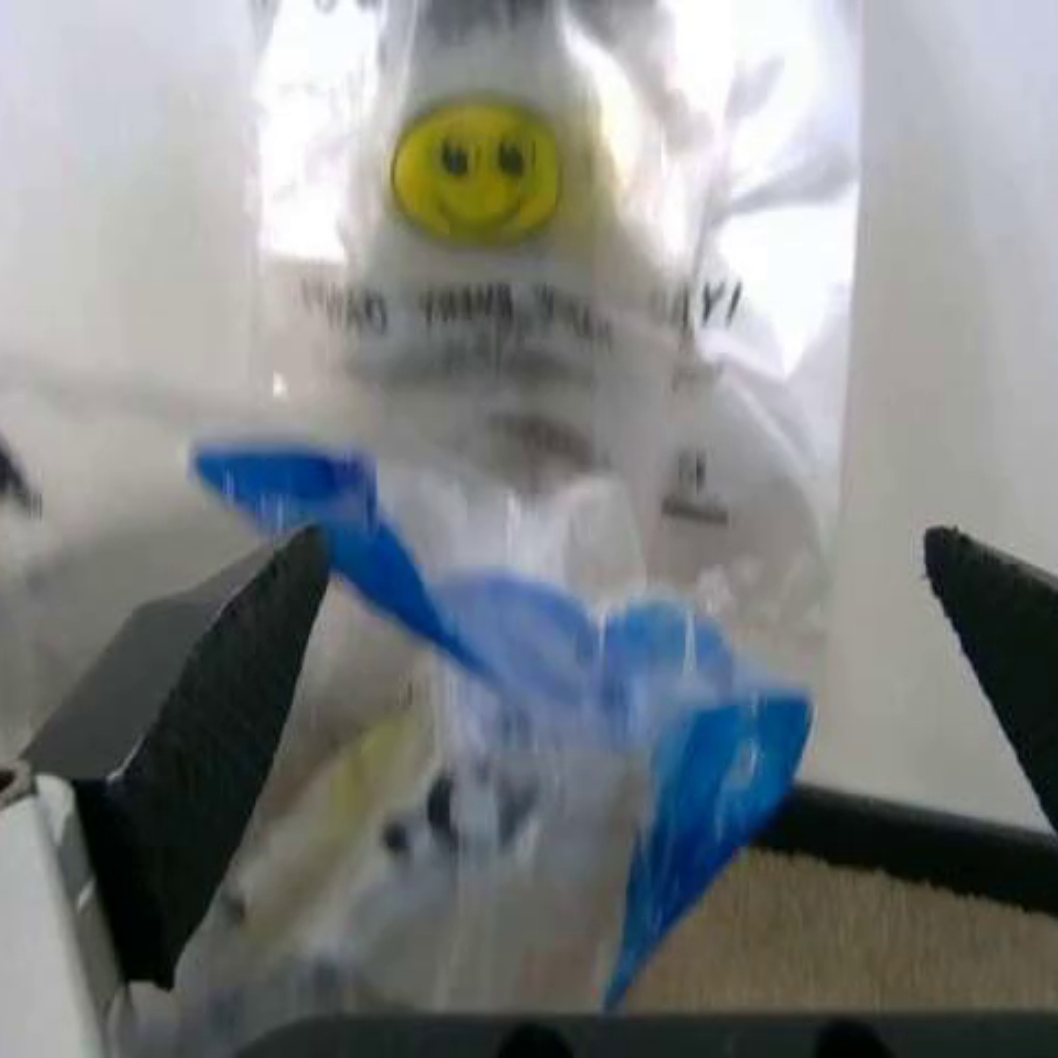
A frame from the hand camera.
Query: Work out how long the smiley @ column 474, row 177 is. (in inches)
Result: about 3.7in
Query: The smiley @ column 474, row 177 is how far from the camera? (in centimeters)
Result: about 40.1cm
